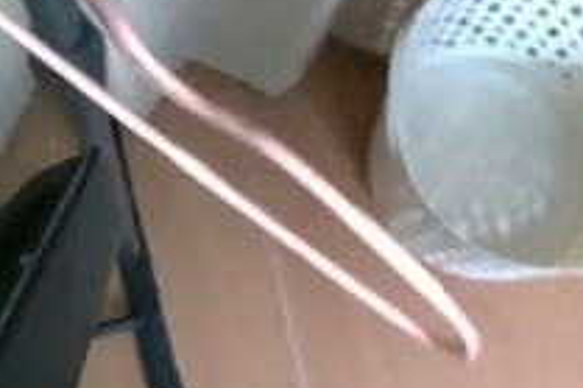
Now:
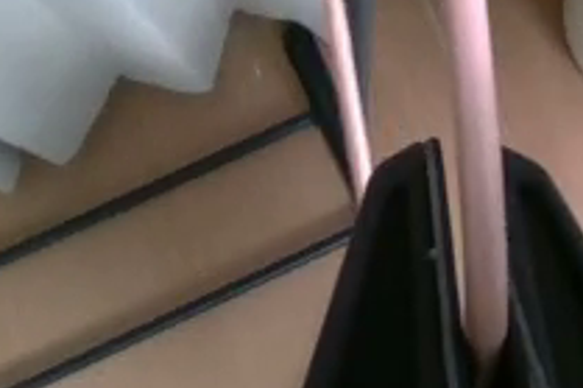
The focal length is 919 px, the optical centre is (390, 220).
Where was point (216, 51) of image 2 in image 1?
[10, 114]
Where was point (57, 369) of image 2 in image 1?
out of view
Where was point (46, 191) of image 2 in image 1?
out of view
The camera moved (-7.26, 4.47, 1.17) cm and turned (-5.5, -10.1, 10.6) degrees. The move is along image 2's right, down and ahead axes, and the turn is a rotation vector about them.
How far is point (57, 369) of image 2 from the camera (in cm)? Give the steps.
Match in image 1: out of view, so can't triangulate
Estimated depth ~ 118.9 cm
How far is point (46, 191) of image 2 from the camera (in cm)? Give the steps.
Match in image 1: out of view, so can't triangulate
Estimated depth ~ 121.6 cm
